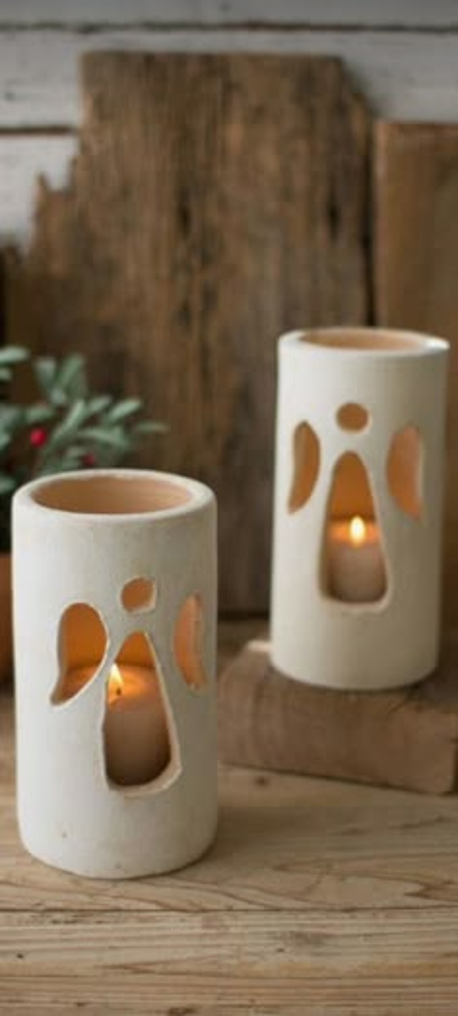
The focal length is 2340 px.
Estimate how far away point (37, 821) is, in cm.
119.2
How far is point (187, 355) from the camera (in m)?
1.503
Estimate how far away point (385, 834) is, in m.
1.238
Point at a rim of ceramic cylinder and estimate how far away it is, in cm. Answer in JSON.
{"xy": [113, 481], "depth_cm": 123.4}
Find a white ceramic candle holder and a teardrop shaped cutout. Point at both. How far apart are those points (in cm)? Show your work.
White ceramic candle holder: pixel (115, 671), depth ≈ 121.7 cm
Teardrop shaped cutout: pixel (134, 718), depth ≈ 119.8 cm
Difference across the image ≈ 2.5 cm
Depth difference = 121.7 - 119.8 = 1.9 cm
Straight-line distance = √(difference across the image² + depth difference²) = √(2.5² + 1.9²) = 3.1 cm
